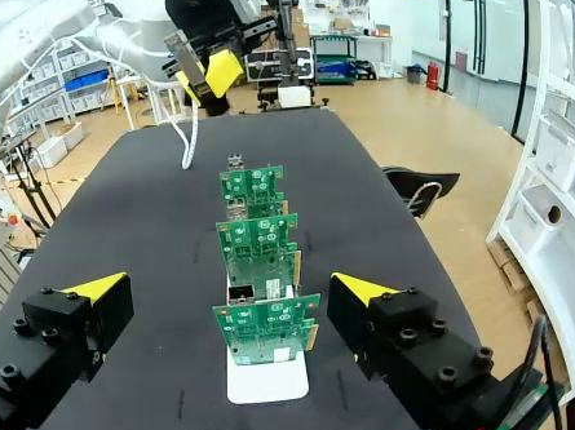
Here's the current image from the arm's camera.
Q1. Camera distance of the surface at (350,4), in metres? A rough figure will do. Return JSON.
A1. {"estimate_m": 3.13}

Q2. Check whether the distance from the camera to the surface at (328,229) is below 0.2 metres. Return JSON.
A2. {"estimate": false}

